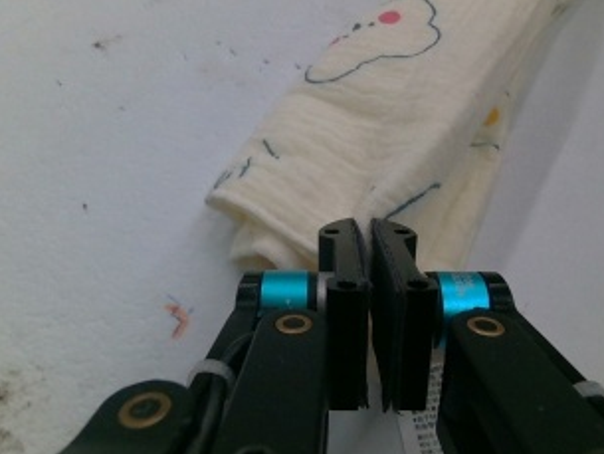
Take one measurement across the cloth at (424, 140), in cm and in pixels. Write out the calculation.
True size ≈ 8.2 cm
Edges: (292, 87), (496, 169)
Size in the image = sqrt((496 - 292)^2 + (169 - 87)^2) = 220 px
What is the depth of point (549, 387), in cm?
5.6
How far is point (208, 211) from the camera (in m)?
0.148
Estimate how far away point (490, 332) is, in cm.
7.0
